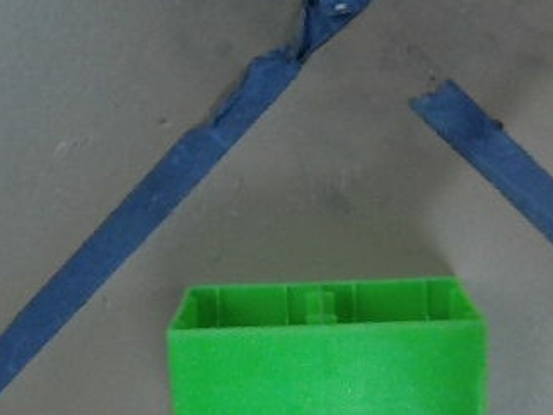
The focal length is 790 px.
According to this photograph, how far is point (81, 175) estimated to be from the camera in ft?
0.60

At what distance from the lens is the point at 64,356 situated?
192 millimetres

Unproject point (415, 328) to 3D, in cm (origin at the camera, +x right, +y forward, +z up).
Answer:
(2.6, 15.4, -2.3)

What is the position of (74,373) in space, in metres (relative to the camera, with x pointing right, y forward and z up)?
(-0.050, 0.193, -0.041)

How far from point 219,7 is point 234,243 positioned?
0.05 meters

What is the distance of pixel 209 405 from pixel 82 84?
7.8cm

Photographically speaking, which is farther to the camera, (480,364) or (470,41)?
(470,41)

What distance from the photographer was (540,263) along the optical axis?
185mm

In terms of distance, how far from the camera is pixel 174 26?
17.8 centimetres

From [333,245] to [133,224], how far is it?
4.7cm

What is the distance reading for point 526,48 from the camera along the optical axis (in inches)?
6.98

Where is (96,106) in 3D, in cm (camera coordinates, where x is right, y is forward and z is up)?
(-4.2, 18.2, 2.3)

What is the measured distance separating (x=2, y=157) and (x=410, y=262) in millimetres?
99

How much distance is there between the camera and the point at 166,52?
0.18 metres

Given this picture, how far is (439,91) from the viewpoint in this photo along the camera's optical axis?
0.18m

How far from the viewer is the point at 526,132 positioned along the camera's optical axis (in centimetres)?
18.0

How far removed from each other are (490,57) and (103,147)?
88 mm

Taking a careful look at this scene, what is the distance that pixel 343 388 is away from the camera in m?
0.16

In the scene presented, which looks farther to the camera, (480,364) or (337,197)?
(337,197)

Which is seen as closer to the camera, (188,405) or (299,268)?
(188,405)

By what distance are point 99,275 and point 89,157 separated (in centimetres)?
2.9
